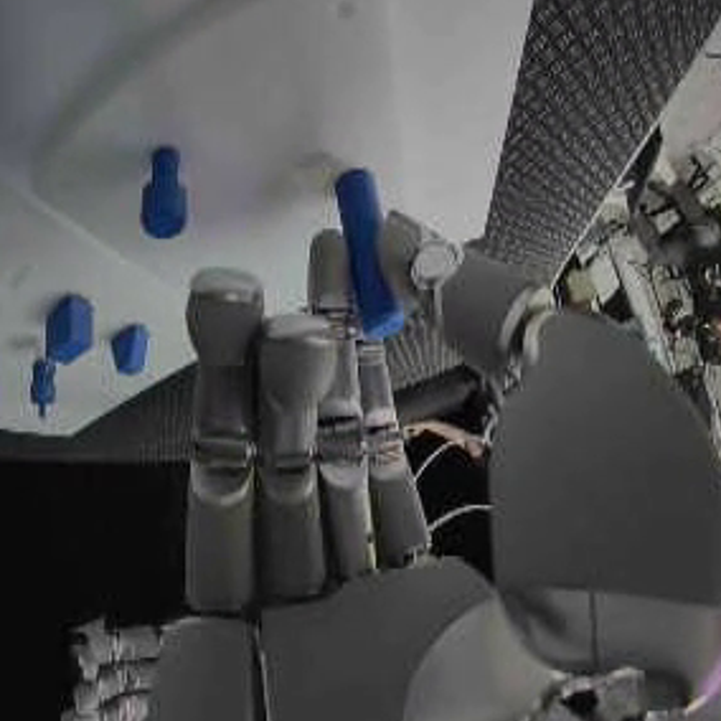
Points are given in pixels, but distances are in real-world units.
Prompt: I'm wondering how far the spot at pixel [420, 128] is from the spot at pixel [138, 402].
Response: 0.285 meters.

Prompt: Depth check: is the spot at pixel [283, 112] in front of the spot at pixel [420, 128] from the camera's point of view? Return a boolean.
Response: True

Prompt: Find which of the spot at pixel [531, 194] and the spot at pixel [509, 79] lies farther from the camera.
Response: The spot at pixel [531, 194].

Prompt: What's the distance from my viewpoint to the spot at pixel [138, 402]?
Response: 0.272 meters.

